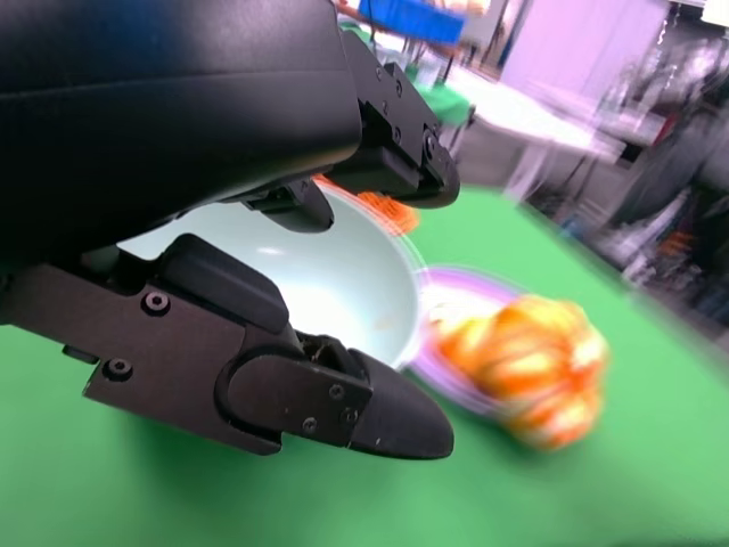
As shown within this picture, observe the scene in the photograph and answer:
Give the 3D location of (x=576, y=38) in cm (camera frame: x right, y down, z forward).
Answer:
(177.7, -205.0, 381.0)

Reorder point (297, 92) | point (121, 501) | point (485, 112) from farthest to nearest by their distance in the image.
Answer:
point (485, 112), point (121, 501), point (297, 92)

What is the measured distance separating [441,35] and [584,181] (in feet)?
9.124

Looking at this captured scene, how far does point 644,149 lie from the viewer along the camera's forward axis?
2.692 m

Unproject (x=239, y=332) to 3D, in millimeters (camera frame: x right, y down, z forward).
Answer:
(-25, 11, 84)

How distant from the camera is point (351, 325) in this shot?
13.98 inches

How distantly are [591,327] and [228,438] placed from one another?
0.529 m

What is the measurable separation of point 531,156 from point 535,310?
1.251 meters

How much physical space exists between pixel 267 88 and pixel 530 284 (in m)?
0.551

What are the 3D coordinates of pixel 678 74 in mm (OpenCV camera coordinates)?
(1470, -960, 2106)

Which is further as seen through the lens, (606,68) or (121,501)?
(606,68)

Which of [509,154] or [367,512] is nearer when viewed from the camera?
[367,512]

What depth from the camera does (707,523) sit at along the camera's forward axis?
1.140 ft

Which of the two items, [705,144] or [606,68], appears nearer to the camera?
[705,144]

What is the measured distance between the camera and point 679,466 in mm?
388

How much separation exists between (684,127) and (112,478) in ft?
9.266

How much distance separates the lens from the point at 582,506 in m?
0.324

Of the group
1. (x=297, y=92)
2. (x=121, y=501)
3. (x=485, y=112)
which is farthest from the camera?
(x=485, y=112)

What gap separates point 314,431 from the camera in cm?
9.5

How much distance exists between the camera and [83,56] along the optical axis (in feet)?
0.157

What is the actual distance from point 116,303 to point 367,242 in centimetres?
30.1

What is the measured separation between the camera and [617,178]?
323.6 cm

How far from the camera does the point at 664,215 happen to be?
2.458 meters
